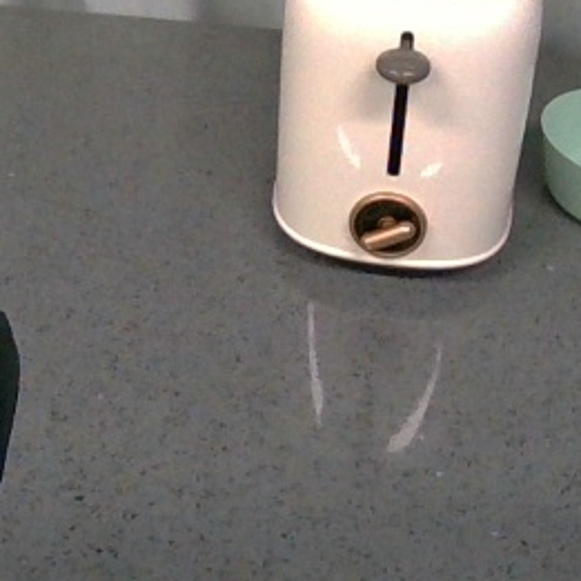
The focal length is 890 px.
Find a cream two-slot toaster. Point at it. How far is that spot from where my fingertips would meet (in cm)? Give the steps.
Where the fingertips would meet: pixel (361, 348), depth ≈ 10.2 cm
Cream two-slot toaster: pixel (410, 54), depth ≈ 38.9 cm
Ahead = object depth - fingertip depth = 38.9 - 10.2 = 28.7 cm
Right of the fingertips ≈ 4.7 cm
Down from the fingertips ≈ -6.8 cm
Total distance = √(ahead² + right² + down²) = √(28.7² + 4.7² + (-6.8)²) = 29.9 cm
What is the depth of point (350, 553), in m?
0.343
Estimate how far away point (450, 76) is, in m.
0.407
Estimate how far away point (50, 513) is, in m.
0.355
